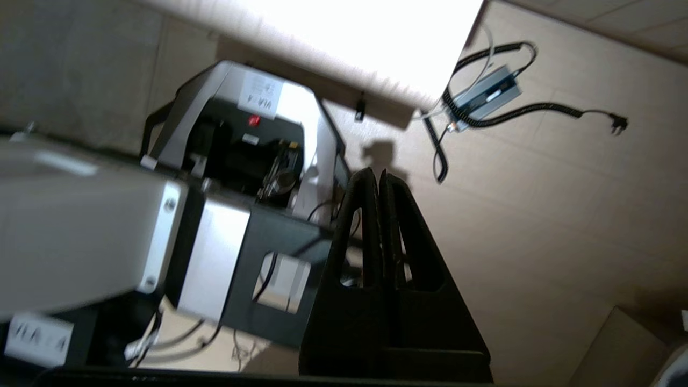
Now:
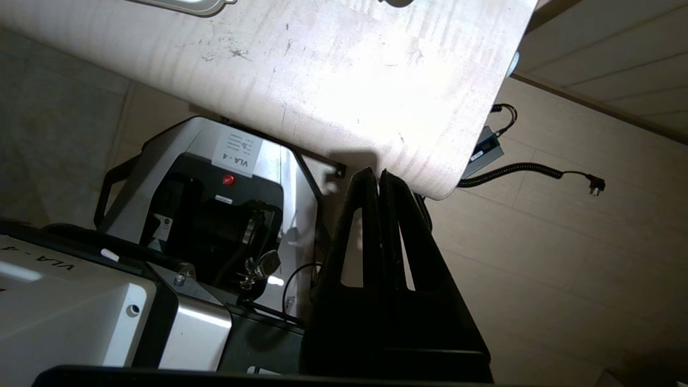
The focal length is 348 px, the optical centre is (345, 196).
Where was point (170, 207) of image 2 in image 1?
[203, 147]
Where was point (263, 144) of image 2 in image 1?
[284, 86]
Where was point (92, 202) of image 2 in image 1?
[135, 148]
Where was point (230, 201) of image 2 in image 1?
[256, 141]
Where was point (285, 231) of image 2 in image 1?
[305, 169]
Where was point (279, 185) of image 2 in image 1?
[300, 126]
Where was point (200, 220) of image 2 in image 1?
[231, 159]
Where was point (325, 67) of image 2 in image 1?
out of view
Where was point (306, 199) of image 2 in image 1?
[325, 141]
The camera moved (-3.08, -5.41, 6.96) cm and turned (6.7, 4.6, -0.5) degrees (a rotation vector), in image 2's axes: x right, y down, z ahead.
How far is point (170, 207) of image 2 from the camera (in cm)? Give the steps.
In image 1: (203, 147)
Lens distortion: small
With the camera's turn undone = (203, 147) rotated by (-6.7, -4.6, 0.5) degrees = (171, 186)
Disparity in y = 186 - 207 = -21 px
Pixels from centre = 186 - 196 = -10 px
Depth = (focal length * move down - pixels from centre * move ahead) / disparity = (348 * (-5.41) - (-10) * 6.96) / (-21) = (-1882.68 - (-69.6)) / (-21) = -1813.08 / (-21) = 86.3 cm
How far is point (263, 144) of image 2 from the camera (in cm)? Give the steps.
In image 1: (284, 86)
Lens distortion: small
With the camera's turn undone = (284, 86) rotated by (-6.7, -4.6, 0.5) degrees = (258, 127)
Disparity in y = 127 - 144 = -17 px
Pixels from centre = 127 - 196 = -69 px
Depth = (focal length * move down - pixels from centre * move ahead) / disparity = (348 * (-5.41) - (-69) * 6.96) / (-17) = (-1882.68 - (-480.24)) / (-17) = -1402.44 / (-17) = 82.5 cm
